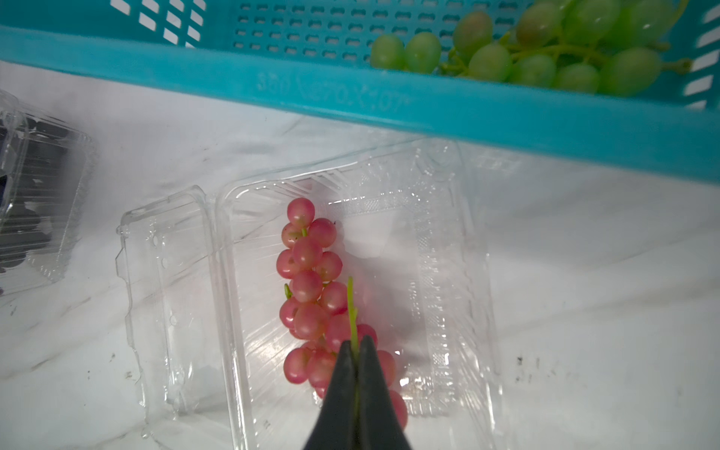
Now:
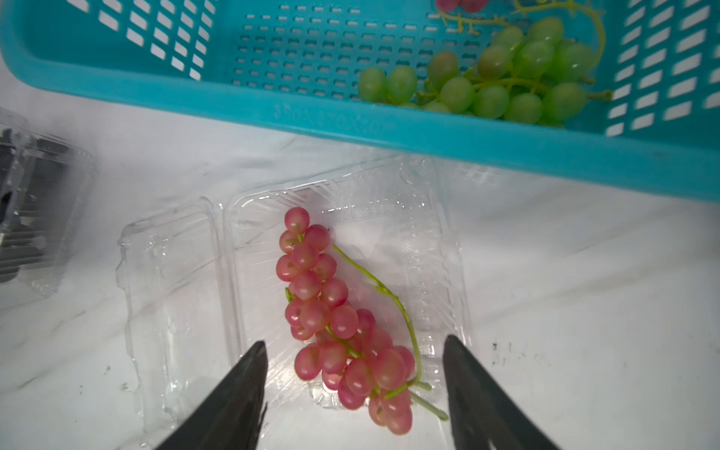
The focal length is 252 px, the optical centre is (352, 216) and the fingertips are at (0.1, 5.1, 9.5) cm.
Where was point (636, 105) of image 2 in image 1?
out of view
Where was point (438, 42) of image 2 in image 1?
[467, 5]
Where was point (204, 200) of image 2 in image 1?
[197, 189]
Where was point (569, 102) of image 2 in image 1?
[638, 73]
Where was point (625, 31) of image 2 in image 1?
out of view
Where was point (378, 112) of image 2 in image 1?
[389, 80]
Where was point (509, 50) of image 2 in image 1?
[558, 9]
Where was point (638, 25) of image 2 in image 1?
out of view
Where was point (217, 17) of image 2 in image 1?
out of view
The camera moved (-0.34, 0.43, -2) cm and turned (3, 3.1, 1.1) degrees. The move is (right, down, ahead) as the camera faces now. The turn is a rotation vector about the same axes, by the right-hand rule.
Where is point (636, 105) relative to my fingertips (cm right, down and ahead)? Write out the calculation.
In image 1: out of view, so can't triangulate
Depth ≈ 14.3 cm
Right of the camera ≈ 16.2 cm
Down from the camera ≈ -5.8 cm
From the fingertips = (right, down, depth) − fingertips = (16.2, -5.8, 14.3) − (0.1, 5.1, 9.5) = (16.1, -10.9, 4.8) cm
Between the fingers? no
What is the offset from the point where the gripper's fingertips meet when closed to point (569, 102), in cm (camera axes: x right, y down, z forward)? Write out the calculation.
In image 1: (638, 73)
Lens distortion: small
Corrected for the turn = (638, 73) rotated by (-3, -3.1, -1.1) degrees = (599, 92)
Parallax in x = 599 − 569 = 30 px
Pixels from centre = 599 − 352 = 247 px
Depth = (focal length × move right − pixels from centre × move ahead) / parallax = (252 × (-0.34) − 247 × (-2)) / 30 = (-85.68 − (-494)) / 30 = 408.32 / 30 = 13.6 cm
Right of the camera ≈ 11.8 cm
Down from the camera ≈ -5.7 cm
From the fingertips = (right, down, depth) − fingertips = (11.8, -5.7, 13.6) − (0.1, 5.1, 9.5) = (11.7, -10.8, 4.1) cm
Between the fingers? no
